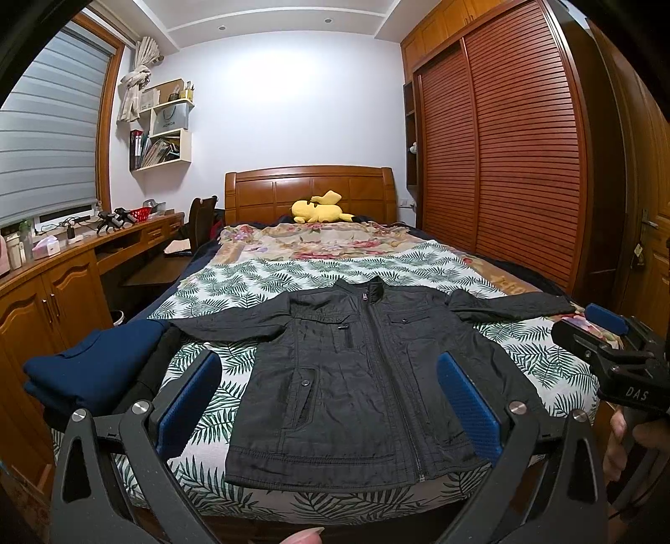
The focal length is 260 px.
I need the actual distance from the wooden headboard seen at [310, 192] to the black jacket seen at [360, 376], not the on-screen one. (Unit: m) Return JSON.
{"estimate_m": 1.53}
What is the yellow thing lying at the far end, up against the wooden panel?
A yellow plush toy
How far into the scene is the surface at [208, 211], counting from the camera in m? Return JSON.
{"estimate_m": 1.26}
Find the distance between the black jacket seen at [360, 376] and the camera. (Unit: m) Return JSON.
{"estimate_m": 0.37}
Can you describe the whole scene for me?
This is a bedroom seen through a wide-angle lens, with a dark zip-up jacket spread out on a bed covered in a leafy green-and-white print. A wooden desk and a window with a lowered blind are on the left, and a tall reddish-brown louvered wardrobe stands on the right. Gripper jaws with blue pads reach in from the bottom, and another similar gripper held by a hand is visible at the right edge.
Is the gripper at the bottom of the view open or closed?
The gripper is open, with its two blue-padded jaws spread wide apart.
How far does the surface at [301, 273] lie from the point of view of this shot in m? Return JSON.
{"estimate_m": 0.85}
